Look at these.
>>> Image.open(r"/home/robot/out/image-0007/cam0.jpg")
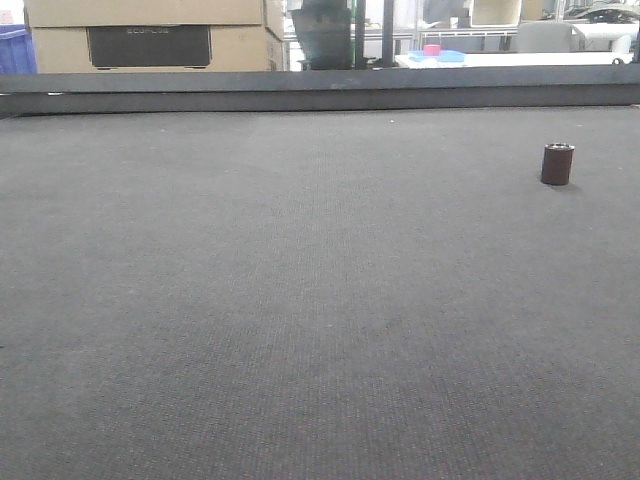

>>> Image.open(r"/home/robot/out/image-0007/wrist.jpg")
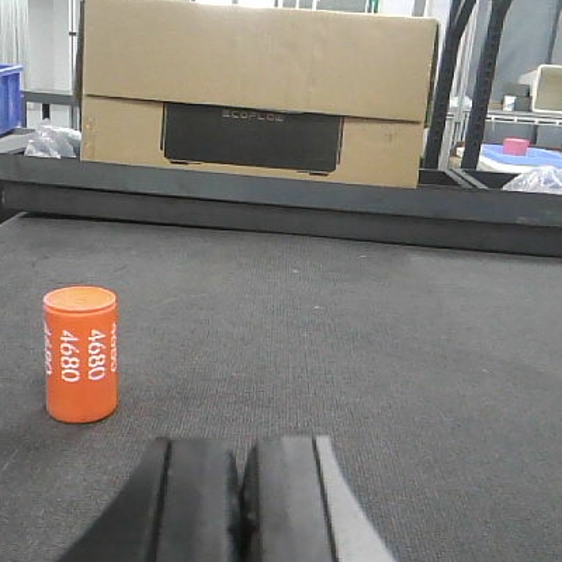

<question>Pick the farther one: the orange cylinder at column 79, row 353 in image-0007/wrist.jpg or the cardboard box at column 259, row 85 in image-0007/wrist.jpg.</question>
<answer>the cardboard box</answer>
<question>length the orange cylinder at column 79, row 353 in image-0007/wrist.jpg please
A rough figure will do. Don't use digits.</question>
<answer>nine centimetres</answer>
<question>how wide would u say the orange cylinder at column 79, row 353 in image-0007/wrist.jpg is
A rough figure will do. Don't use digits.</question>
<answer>four centimetres</answer>
